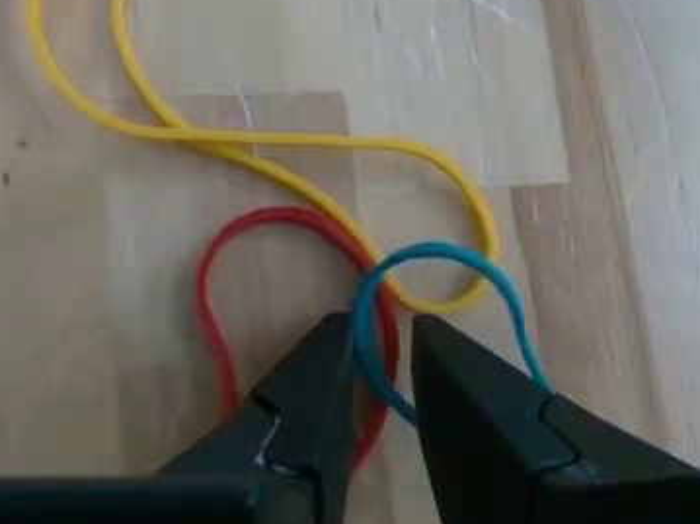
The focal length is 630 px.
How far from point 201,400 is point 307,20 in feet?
0.23

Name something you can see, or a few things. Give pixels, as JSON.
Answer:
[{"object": "blue band", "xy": [439, 291]}, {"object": "red band", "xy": [281, 273]}, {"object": "yellow band", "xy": [231, 135]}]

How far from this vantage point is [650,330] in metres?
0.13

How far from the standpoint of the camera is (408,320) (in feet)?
0.38

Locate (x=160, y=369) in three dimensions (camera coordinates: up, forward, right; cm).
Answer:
(-1.8, 10.5, -3.1)

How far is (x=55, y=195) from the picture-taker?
0.339 ft

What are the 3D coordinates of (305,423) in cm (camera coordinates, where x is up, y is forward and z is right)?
(-1.7, 6.9, -0.5)

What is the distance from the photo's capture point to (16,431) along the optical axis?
99 millimetres

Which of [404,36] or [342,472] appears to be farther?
[404,36]

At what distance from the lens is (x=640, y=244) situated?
12.7 centimetres

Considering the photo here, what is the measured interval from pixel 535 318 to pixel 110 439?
7.8 cm

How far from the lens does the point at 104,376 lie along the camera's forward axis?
10.2 cm

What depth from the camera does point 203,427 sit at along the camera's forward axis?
0.10 m

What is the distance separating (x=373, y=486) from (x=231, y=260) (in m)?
0.05

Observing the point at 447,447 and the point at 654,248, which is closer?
the point at 447,447

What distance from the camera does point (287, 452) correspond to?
0.06 m

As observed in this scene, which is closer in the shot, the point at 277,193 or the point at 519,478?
the point at 519,478
